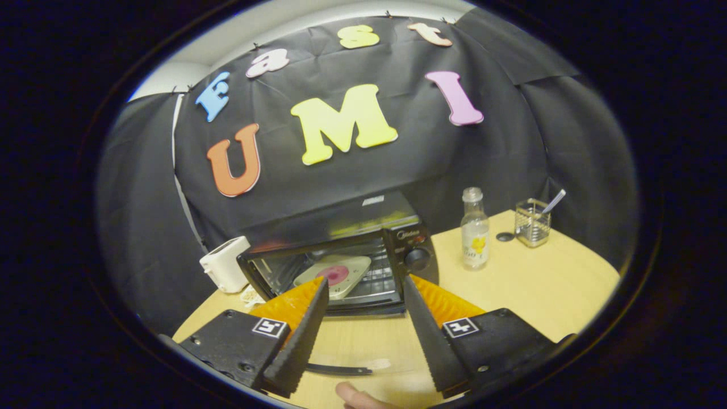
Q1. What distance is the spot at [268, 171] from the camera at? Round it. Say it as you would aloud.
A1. sixty-three centimetres

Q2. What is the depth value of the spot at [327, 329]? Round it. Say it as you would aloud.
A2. twenty-eight centimetres

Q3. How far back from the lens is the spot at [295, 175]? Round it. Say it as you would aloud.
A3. sixty-four centimetres

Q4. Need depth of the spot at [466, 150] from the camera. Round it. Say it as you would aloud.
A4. fifty-eight centimetres

